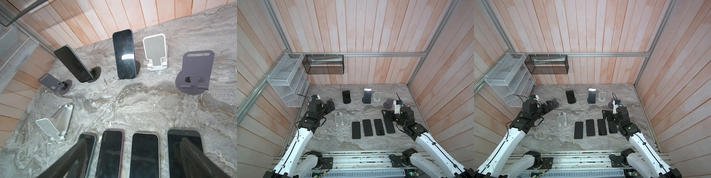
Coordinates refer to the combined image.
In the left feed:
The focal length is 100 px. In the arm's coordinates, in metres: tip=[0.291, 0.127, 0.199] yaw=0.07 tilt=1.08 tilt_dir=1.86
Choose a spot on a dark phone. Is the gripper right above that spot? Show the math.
Dark phone: pixel (72, 63)
Going straight down, the gripper lands at: (161, 150)
Offset right in the picture ≈ -0.268 m
Offset up in the picture ≈ 0.265 m
Picture right, in the arm's axes = (cos(yaw), sin(yaw)) = (cos(0.07), sin(0.07)) = (0.998, 0.070)
Picture up, in the arm's axes = (-sin(yaw), cos(yaw)) = (-0.070, 0.998)
Move = offset right × picture right + offset up × picture up = -0.268 × (0.998, 0.070) + 0.265 × (-0.070, 0.998) = (-0.286, 0.246) m
Goal = tip + move = (0.291, 0.127) + (-0.286, 0.246) = (0.005, 0.373) m
Distance to move = √((-0.286)² + 0.246²) = 0.377 m
Lined up (within 0.02 m)? 0.377 ≥ 0.02, so no
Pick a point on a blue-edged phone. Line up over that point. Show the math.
Blue-edged phone: pixel (124, 53)
Going straight down, the gripper lands at: (161, 150)
Offset right in the picture ≈ -0.066 m
Offset up in the picture ≈ 0.260 m
Picture right, in the arm's axes = (cos(yaw), sin(yaw)) = (cos(0.07), sin(0.07)) = (0.998, 0.070)
Picture up, in the arm's axes = (-sin(yaw), cos(yaw)) = (-0.070, 0.998)
Move = offset right × picture right + offset up × picture up = -0.066 × (0.998, 0.070) + 0.260 × (-0.070, 0.998) = (-0.084, 0.255) m
Goal = tip + move = (0.291, 0.127) + (-0.084, 0.255) = (0.207, 0.382) m
Distance to move = √((-0.084)² + 0.255²) = 0.268 m
Lined up already (within 0.02 m)? 0.268 ≥ 0.02, so no
